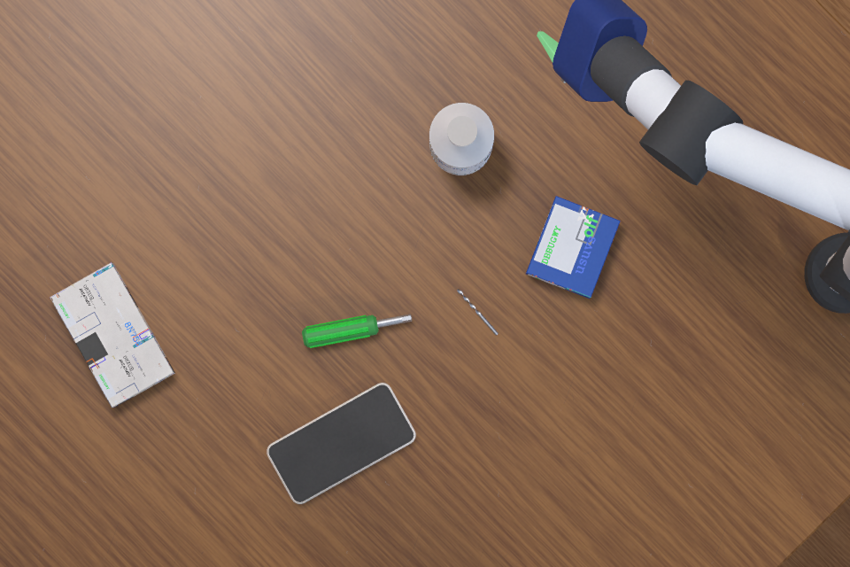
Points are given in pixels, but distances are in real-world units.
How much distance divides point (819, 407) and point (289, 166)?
604mm

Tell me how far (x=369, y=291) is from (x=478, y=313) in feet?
0.378

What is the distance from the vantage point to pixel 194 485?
3157 mm

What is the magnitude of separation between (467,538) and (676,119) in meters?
0.684

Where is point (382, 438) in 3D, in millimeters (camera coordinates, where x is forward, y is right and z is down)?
(3150, -43, 161)

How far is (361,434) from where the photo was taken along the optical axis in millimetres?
3151

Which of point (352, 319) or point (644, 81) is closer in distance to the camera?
point (644, 81)

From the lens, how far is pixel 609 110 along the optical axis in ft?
10.408

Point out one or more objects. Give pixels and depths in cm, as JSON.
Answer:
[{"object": "phone", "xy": [341, 443], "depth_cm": 315.0}]

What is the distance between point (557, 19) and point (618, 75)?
488 millimetres

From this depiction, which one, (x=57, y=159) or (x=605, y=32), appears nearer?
(x=605, y=32)

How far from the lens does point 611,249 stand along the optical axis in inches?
124.66

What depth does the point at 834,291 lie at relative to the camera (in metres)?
3.129

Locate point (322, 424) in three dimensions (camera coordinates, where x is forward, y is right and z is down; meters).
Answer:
(3.151, -0.106, 0.146)

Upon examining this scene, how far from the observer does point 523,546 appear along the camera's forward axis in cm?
315.4

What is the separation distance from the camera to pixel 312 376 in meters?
3.162

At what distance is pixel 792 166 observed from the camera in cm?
261.0
